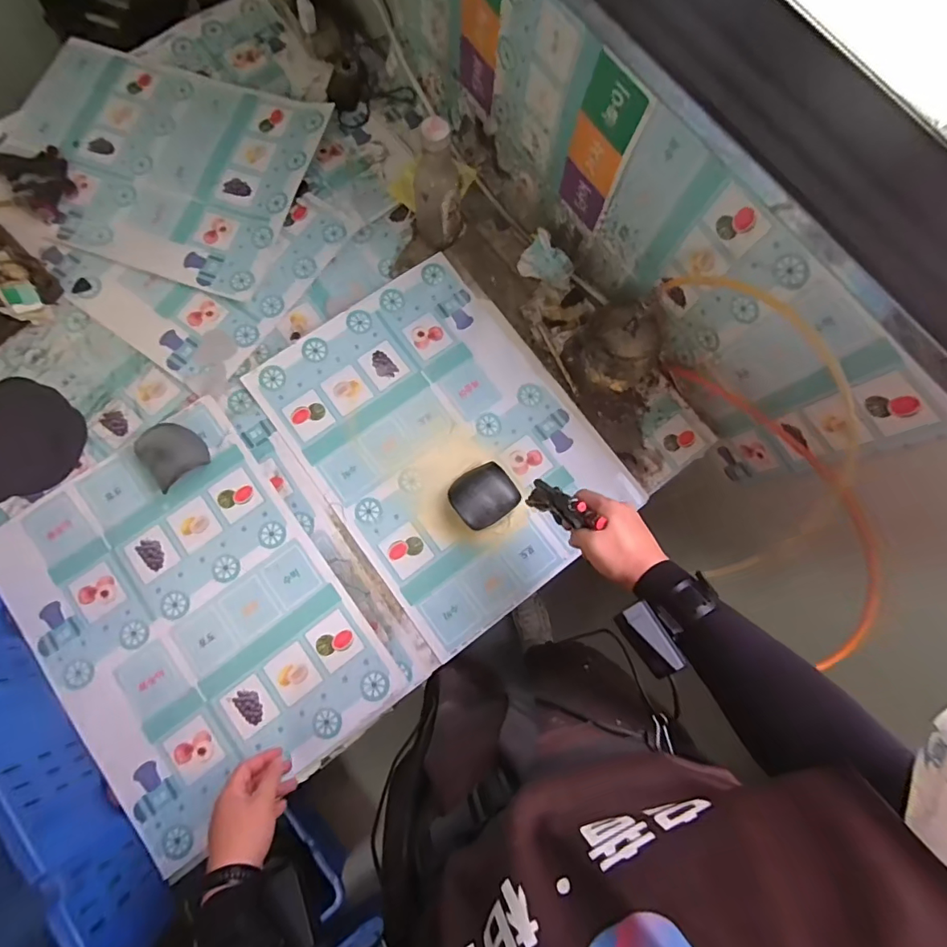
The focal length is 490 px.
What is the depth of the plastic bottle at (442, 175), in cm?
73.1
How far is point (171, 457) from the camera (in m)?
0.693
